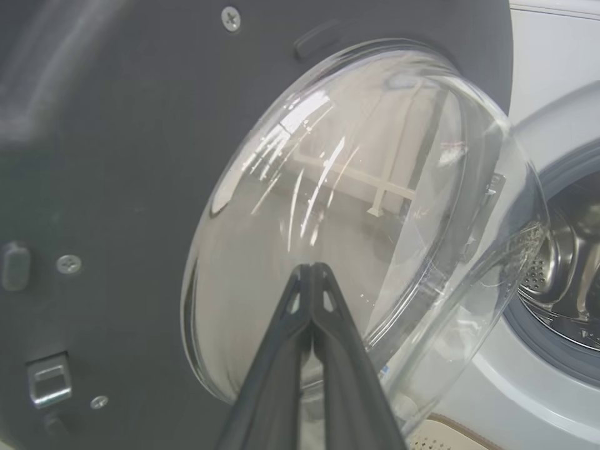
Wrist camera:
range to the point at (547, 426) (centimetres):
39.8
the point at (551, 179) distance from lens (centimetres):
33.1
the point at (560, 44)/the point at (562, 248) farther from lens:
point at (562, 248)
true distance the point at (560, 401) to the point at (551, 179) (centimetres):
30.4
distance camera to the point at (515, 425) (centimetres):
42.4
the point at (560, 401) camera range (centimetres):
38.6
